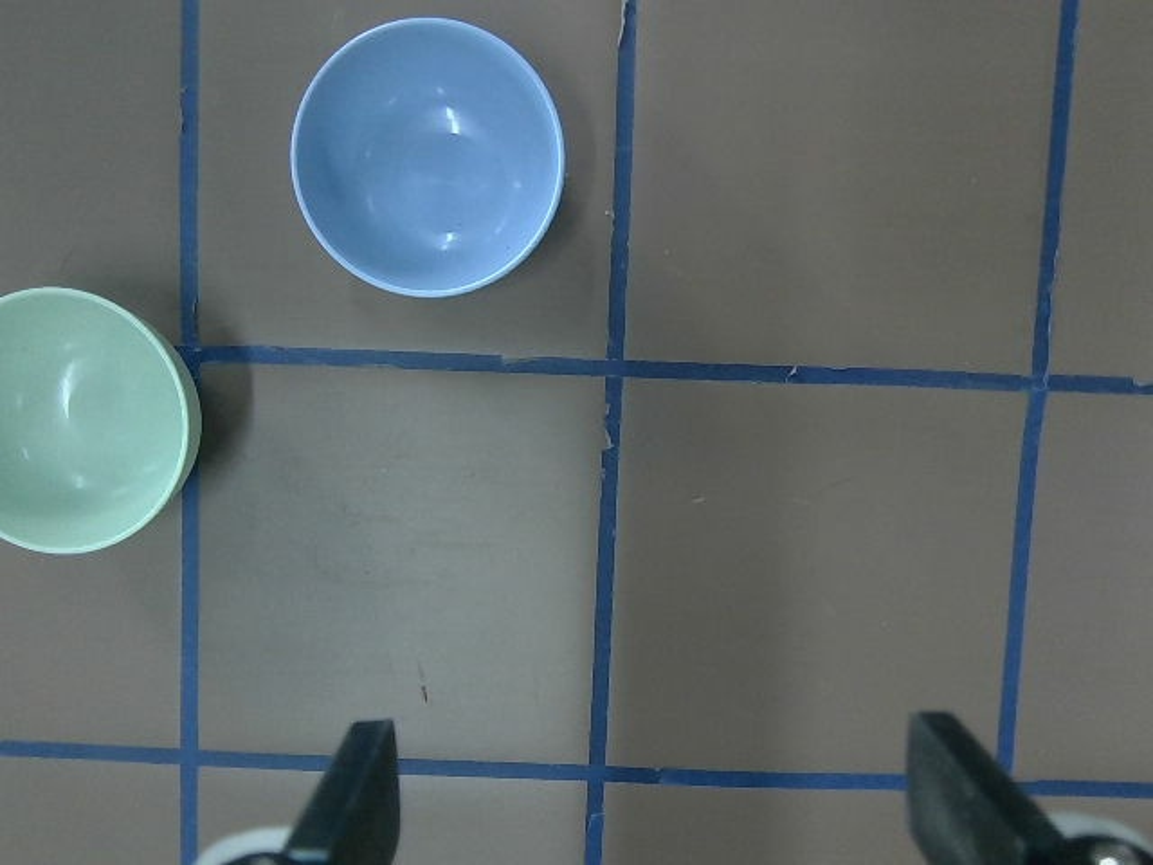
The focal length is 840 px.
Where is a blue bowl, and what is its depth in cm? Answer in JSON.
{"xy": [427, 155], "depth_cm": 45.6}
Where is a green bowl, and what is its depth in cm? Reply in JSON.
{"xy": [83, 418], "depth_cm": 47.1}
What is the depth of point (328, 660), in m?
0.490
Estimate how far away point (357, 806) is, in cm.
12.0
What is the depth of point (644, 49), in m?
0.462
